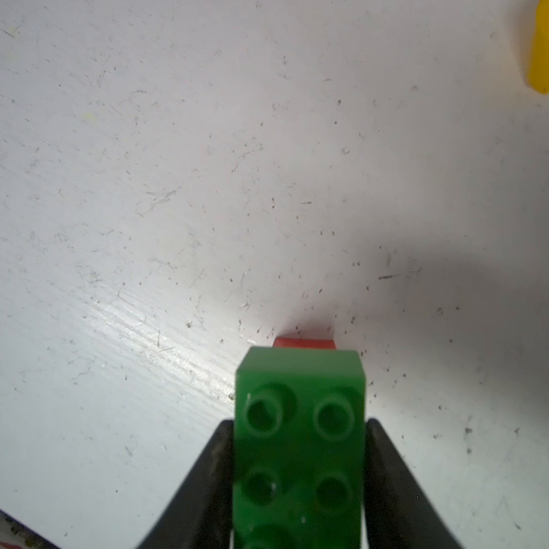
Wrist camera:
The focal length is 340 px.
| the green brick located at (300, 390) z-depth | 0.080 metres. |
| TCP correction for the green brick located at (300, 390) | 0.000 metres to the left and 0.024 metres up. |
